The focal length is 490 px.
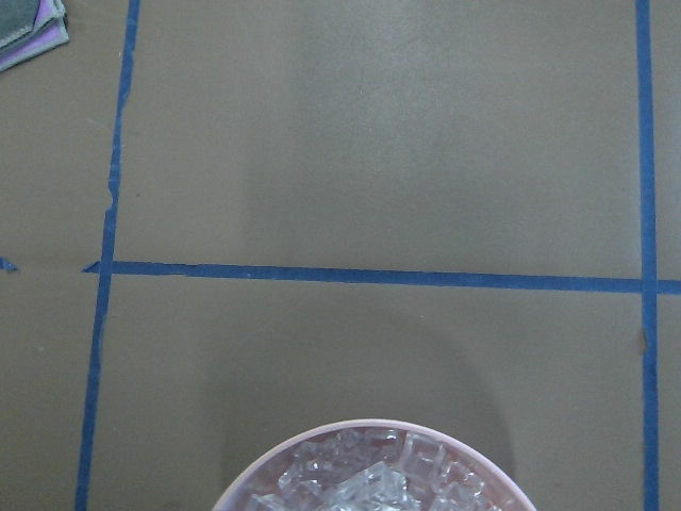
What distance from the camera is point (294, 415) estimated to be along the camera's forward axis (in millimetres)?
360

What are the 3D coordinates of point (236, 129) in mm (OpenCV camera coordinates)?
(-83, -98, 389)

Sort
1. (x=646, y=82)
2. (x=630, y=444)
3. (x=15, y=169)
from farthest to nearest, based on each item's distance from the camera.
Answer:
1. (x=15, y=169)
2. (x=646, y=82)
3. (x=630, y=444)

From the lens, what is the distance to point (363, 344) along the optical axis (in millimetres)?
362

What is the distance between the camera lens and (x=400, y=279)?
36.5cm

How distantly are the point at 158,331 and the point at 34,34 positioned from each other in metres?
0.268

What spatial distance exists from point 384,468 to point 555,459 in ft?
0.437

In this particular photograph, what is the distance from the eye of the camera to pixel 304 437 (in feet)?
0.864

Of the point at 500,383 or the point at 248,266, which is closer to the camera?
the point at 500,383

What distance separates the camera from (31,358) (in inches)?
15.00

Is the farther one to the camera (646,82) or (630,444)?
(646,82)

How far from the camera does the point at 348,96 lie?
15.14 inches

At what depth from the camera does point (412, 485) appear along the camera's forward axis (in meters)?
0.300

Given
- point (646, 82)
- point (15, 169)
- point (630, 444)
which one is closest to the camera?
point (630, 444)

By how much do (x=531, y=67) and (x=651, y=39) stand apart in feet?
0.302

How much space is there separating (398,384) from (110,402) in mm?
218

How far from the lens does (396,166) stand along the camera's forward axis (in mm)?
375

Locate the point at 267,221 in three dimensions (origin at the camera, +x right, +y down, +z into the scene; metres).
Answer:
(-0.057, -0.025, 0.378)

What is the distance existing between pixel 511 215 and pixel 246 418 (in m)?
0.247

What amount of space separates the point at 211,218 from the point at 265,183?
5.0 cm

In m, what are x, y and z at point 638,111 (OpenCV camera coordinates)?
(0.221, -0.106, 0.365)

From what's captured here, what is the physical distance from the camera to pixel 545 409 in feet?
1.138
